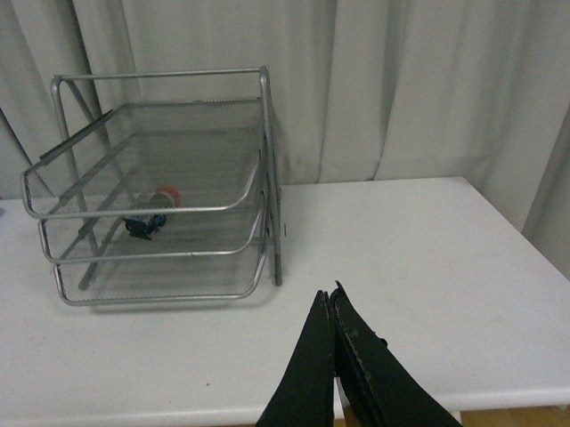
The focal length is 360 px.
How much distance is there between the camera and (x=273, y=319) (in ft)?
1.431

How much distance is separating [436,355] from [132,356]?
13.40 inches

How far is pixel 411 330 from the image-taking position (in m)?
0.417

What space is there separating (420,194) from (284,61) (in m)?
0.350

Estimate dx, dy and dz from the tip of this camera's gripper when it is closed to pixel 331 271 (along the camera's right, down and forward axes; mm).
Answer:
(58, 54, 406)

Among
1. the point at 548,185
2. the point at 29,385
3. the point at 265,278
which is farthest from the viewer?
the point at 548,185

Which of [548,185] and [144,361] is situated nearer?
[144,361]

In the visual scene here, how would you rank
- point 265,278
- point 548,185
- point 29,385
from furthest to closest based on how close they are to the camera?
point 548,185
point 265,278
point 29,385

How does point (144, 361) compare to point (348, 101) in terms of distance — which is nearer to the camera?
point (144, 361)

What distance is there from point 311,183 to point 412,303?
344 mm

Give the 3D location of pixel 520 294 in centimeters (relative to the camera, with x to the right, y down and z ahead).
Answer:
(30.7, 10.1, 45.9)

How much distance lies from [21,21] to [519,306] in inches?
31.39

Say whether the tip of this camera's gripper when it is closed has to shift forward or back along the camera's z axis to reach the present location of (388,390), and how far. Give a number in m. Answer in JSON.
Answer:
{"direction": "back", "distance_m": 0.037}

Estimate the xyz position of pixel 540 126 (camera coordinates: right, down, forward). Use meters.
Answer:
(0.419, -0.150, 0.578)

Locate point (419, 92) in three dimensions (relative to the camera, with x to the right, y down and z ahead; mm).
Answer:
(229, -213, 600)

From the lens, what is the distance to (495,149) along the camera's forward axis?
0.663m

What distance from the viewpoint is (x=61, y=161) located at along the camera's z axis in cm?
44.6

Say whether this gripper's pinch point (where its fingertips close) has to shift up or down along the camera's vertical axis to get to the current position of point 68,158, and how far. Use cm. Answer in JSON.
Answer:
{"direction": "up", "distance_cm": 9.9}

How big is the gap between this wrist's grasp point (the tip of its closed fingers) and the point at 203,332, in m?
0.359

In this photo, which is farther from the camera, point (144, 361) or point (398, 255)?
point (398, 255)

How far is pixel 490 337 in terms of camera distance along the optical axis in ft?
1.329

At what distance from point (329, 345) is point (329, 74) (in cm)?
57.9

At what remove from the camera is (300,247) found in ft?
1.813

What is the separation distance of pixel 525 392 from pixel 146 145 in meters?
0.634

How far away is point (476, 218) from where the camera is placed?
611 mm

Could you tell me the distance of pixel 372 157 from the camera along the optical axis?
0.686 m

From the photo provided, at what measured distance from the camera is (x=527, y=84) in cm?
57.2
